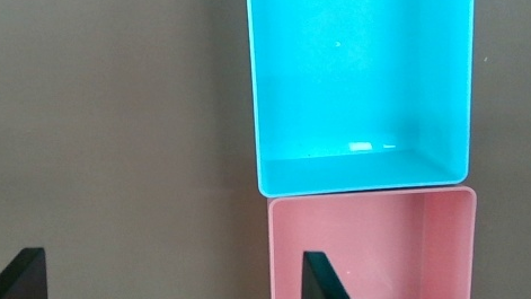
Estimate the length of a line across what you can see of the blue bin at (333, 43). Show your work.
True size ≈ 25.2 cm
Edges: (251, 49), (471, 35)
Size in pixels = √((471 - 251)² + (49 - 35)²) = 220 px
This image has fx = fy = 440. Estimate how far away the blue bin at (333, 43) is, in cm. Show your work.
Distance = focal length · true size / size in pixels = 440 · 25.2 / 220 = 50.4 cm
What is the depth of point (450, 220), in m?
0.55
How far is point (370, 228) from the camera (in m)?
0.61
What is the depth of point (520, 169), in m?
0.60
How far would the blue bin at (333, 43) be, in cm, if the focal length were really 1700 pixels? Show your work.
Distance = focal length · true size / size in pixels = 1700 · 25.2 / 220 = 194.7 cm
